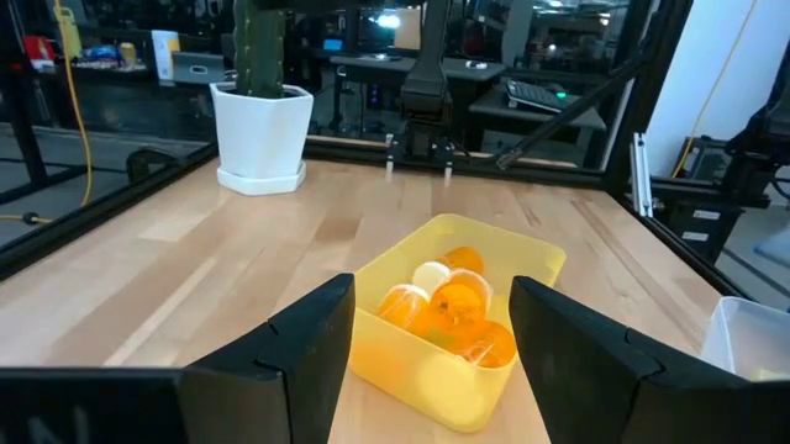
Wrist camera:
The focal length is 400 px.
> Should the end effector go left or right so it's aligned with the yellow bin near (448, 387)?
right
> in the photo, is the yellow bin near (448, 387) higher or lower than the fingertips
lower
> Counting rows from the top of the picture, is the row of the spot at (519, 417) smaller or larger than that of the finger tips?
larger
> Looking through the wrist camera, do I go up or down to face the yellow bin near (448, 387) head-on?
down
